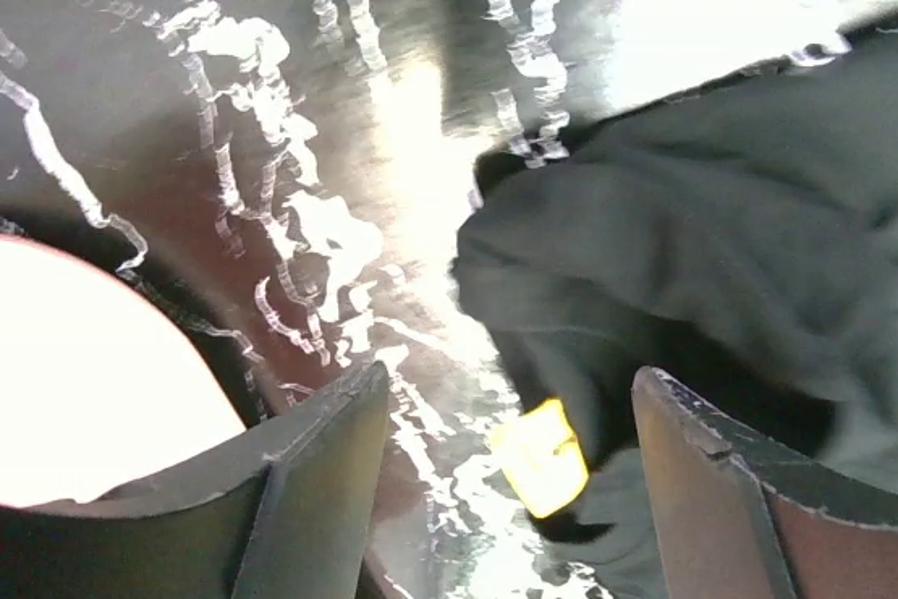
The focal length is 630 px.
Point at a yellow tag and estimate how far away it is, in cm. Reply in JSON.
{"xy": [537, 450], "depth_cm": 26.7}
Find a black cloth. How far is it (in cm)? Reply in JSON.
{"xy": [885, 211], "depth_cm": 25.2}
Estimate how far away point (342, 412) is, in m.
0.110
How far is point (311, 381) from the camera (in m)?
0.295
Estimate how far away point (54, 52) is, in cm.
22.4
